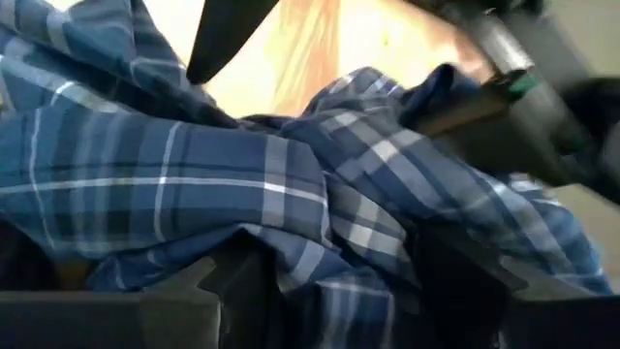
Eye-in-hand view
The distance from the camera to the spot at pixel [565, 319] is 48 millimeters.
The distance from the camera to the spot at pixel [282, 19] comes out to 247 millimeters.
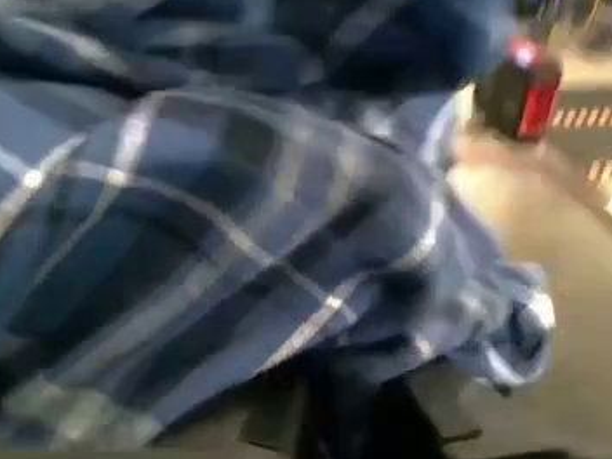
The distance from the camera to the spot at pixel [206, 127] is 71 millimeters.
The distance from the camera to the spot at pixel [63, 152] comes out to 68 millimeters.
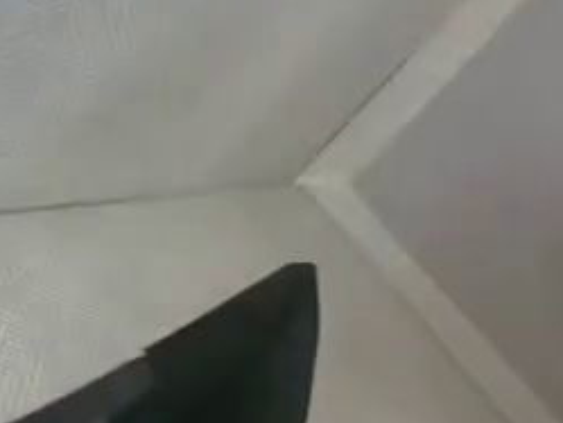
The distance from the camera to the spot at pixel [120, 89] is 183 millimeters.
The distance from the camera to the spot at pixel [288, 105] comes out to 239 millimeters.
